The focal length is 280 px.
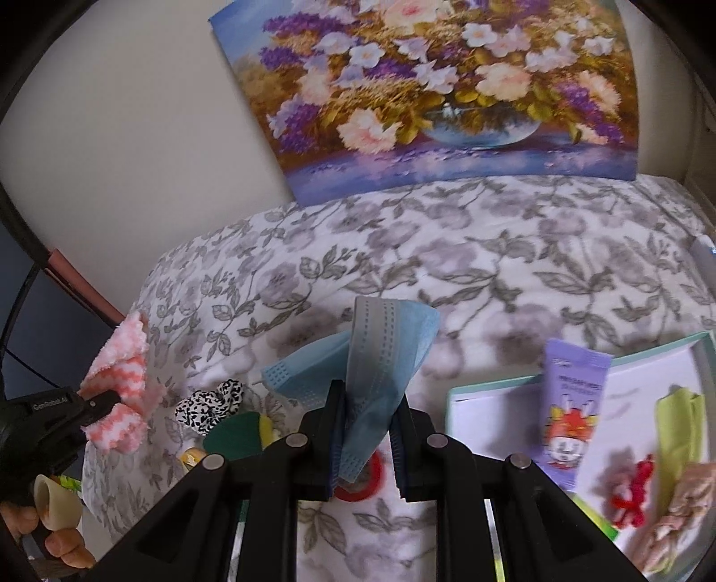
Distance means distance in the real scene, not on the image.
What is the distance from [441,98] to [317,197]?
0.249 meters

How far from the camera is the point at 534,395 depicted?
177mm

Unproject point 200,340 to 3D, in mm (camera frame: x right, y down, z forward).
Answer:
(-234, 35, 347)

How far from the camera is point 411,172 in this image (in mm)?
359

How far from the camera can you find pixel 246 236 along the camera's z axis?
0.454 metres

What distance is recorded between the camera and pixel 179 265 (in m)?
0.517

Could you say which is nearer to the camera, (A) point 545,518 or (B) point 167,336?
(A) point 545,518

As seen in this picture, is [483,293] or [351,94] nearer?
[483,293]

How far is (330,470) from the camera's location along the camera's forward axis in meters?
0.067

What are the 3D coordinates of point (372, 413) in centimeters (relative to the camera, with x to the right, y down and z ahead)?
(0.4, 3.8, 10.3)

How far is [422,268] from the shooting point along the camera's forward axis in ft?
0.893

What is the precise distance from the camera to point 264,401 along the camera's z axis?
0.849ft

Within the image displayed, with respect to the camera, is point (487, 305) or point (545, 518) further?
point (487, 305)

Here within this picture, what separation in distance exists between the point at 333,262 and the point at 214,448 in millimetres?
250

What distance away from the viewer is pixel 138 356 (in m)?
0.180

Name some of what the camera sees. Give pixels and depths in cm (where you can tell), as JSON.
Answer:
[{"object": "red ring", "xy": [374, 477]}, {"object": "blue mask", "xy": [381, 354], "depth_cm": 9.2}, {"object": "tray", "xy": [492, 394], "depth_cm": 18.5}]

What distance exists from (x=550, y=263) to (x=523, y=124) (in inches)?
8.18

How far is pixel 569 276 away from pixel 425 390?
0.605ft
